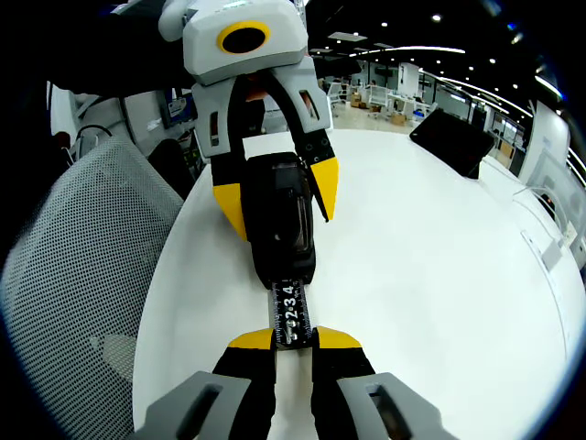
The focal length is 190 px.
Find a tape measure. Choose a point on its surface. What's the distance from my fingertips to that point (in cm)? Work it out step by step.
Where the fingertips would meet: pixel (300, 322), depth ≈ 12.5 cm
Tape measure: pixel (291, 316), depth ≈ 12.2 cm
Ahead = object depth − fingertip depth = 12.2 − 12.5 = -0.3 cm
Right of the fingertips ≈ -0.6 cm
Down from the fingertips ≈ -0.6 cm
Total distance = √(ahead² + right² + down²) = √((-0.3)² + (-0.6)² + (-0.6)²) = 0.9 cm
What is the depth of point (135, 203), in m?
0.192
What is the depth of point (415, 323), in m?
0.118
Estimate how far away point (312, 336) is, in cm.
10.7
